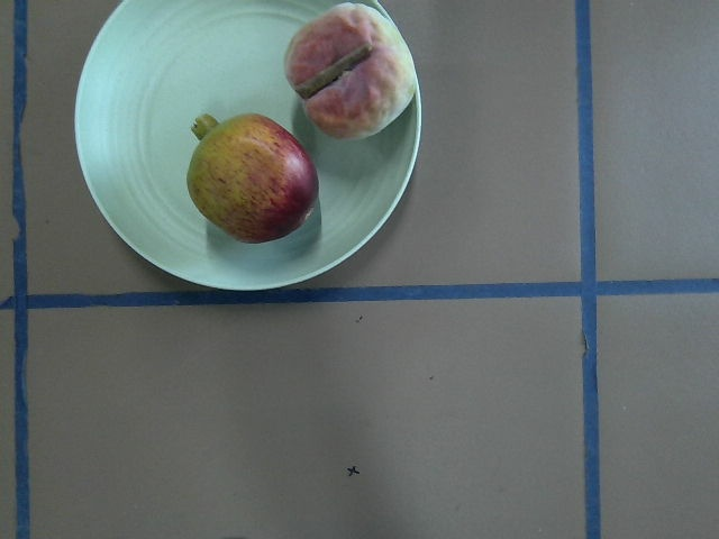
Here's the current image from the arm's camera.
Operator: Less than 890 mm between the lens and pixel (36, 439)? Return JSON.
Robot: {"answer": true}
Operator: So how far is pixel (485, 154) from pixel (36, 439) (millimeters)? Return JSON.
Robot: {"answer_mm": 380}
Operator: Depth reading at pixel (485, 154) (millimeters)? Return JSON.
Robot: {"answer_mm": 365}
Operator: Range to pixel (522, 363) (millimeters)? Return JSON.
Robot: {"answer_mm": 364}
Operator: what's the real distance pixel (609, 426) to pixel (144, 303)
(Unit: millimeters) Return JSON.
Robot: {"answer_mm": 339}
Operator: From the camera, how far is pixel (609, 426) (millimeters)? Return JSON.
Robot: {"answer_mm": 362}
